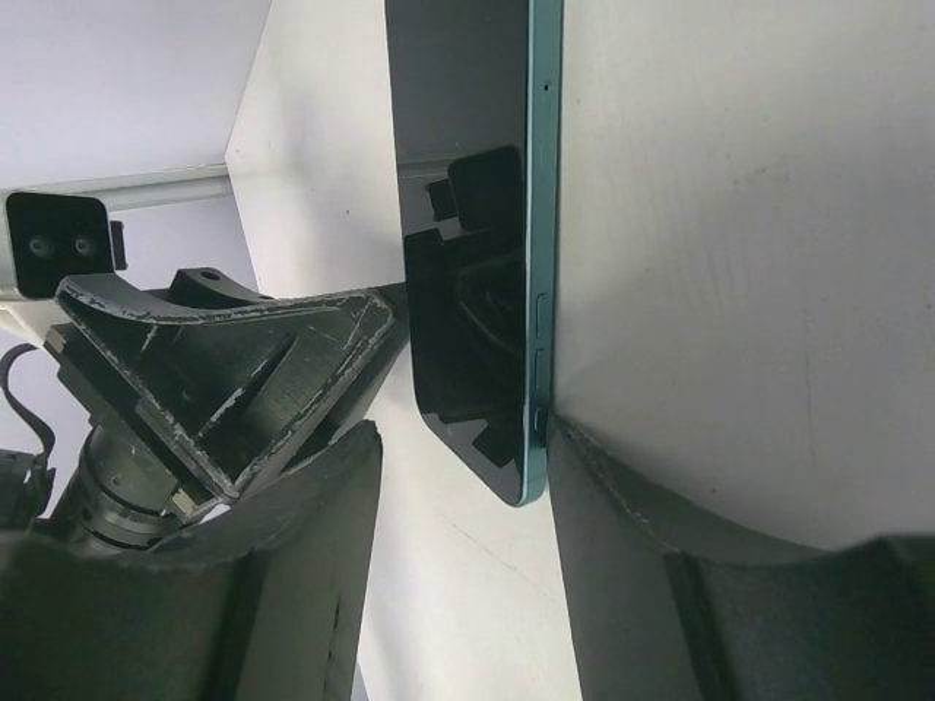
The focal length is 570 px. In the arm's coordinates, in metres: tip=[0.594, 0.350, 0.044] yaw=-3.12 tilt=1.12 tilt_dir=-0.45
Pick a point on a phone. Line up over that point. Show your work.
Phone: at (475, 66)
Going straight down, the gripper lands at: (509, 411)
Gap right in the picture ≈ -0.018 m
Gap up in the picture ≈ 0.084 m
Picture right, in the arm's axes = (cos(yaw), sin(yaw)) = (cos(-3.12), sin(-3.12)) = (-1.000, -0.022)
Picture up, in the arm's axes = (-sin(yaw), cos(yaw)) = (0.022, -1.000)
Move = gap right × picture right + gap up × picture up = -0.018 × (-1.000, -0.022) + 0.084 × (0.022, -1.000) = (0.020, -0.084) m
Target = tip + move = (0.594, 0.350) + (0.020, -0.084) = (0.614, 0.266) m
Length of the move = √(0.020² + (-0.084)²) = 0.086 m
Already lined up (within 0.02 m)? 0.086 ≥ 0.02, so no
